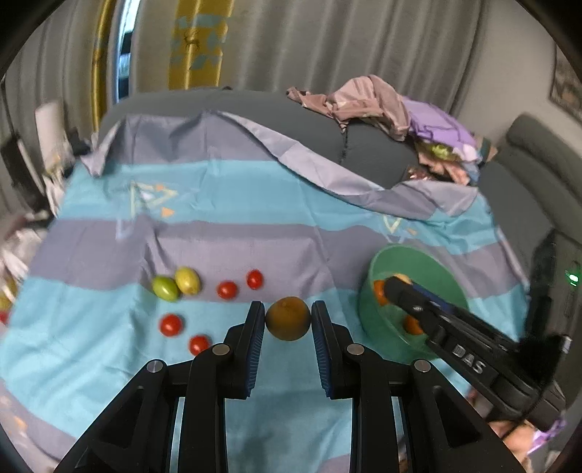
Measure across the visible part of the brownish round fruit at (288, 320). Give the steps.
Physical size ≈ 2.5 cm
Opposite edges: (288, 296), (288, 341)
Size in pixels = 341 - 296 = 45 px
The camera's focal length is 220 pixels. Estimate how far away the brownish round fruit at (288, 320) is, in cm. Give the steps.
Depth = focal length * physical size / size in pixels = 220 * 2.5 / 45 = 12.2 cm
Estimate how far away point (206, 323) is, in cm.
28.1
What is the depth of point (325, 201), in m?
0.54
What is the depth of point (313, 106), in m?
0.56
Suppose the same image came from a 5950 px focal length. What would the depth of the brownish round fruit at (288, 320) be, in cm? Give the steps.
Depth = focal length * physical size / size in pixels = 5950 * 2.5 / 45 = 330.6 cm
